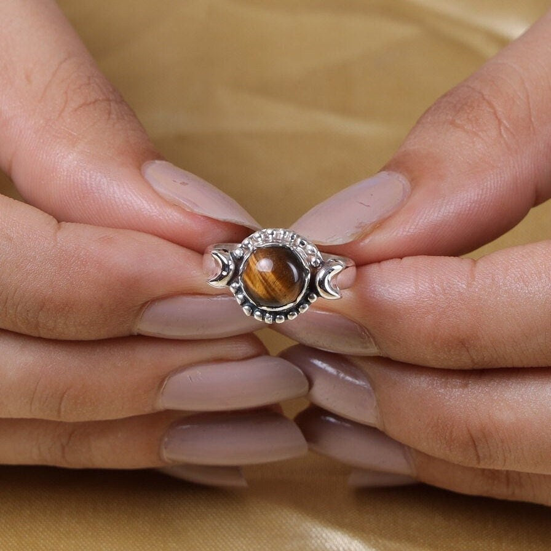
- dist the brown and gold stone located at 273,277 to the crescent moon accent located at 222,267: 0.7 cm
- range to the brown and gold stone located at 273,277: 18.5 cm
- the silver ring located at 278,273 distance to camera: 18.5 cm
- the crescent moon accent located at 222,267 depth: 18.7 cm
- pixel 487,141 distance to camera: 21.1 cm
